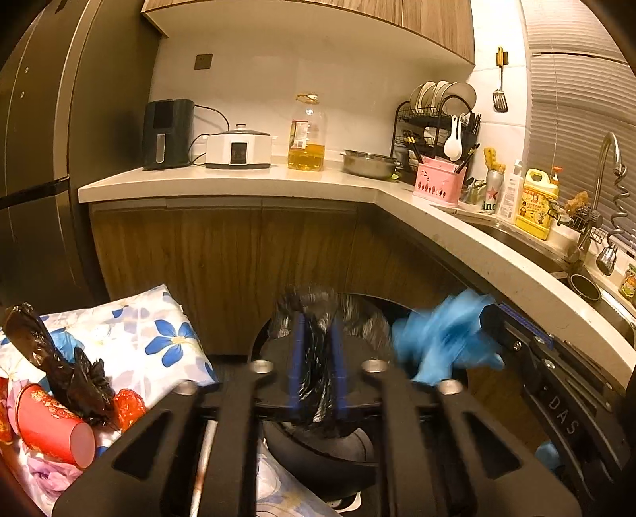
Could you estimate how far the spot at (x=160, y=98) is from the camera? I'd estimate 83.7 centimetres.
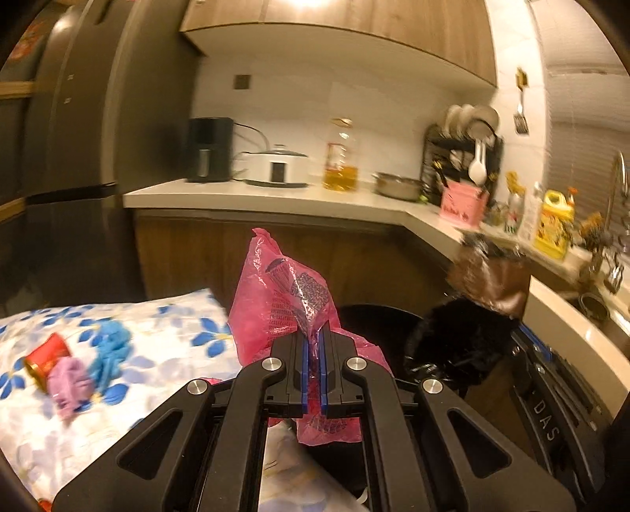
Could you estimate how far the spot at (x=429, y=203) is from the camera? I'd estimate 117.8 centimetres.
